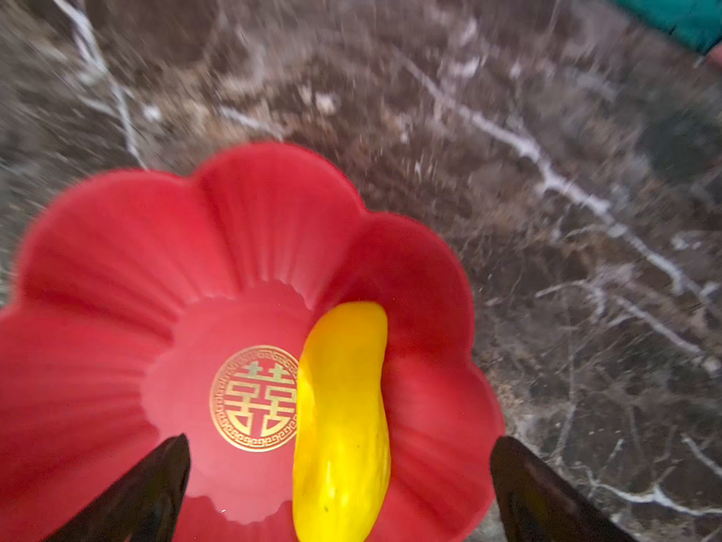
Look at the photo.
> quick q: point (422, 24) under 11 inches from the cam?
yep
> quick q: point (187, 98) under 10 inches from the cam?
yep
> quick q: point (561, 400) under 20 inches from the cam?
yep
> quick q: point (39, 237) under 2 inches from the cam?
nope
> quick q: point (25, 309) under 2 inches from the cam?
nope
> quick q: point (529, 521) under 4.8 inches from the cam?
yep
